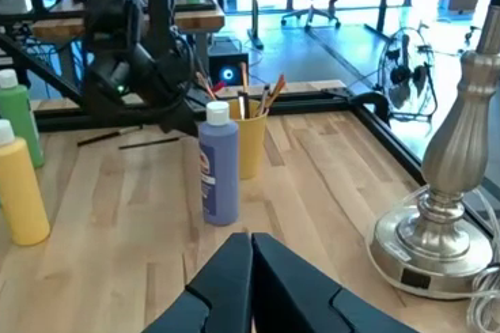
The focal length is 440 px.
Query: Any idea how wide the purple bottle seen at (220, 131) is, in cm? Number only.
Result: 4.6
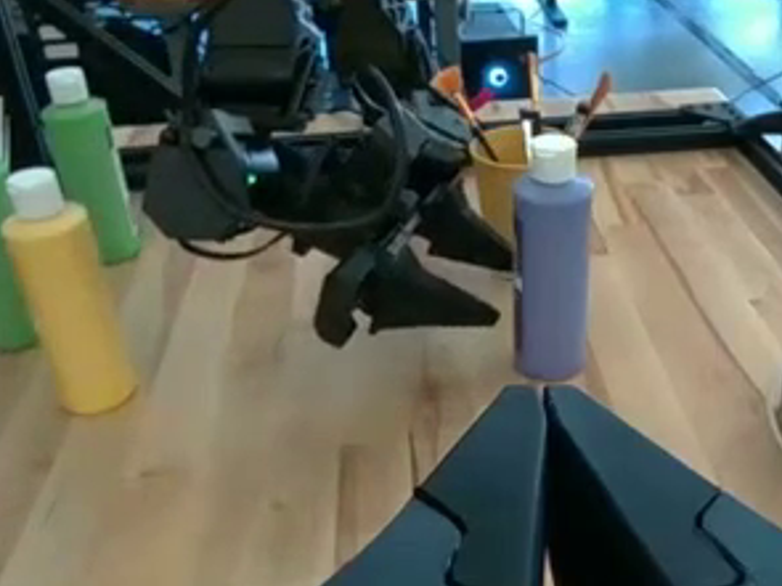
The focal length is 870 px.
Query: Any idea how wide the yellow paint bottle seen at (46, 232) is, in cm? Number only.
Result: 4.6
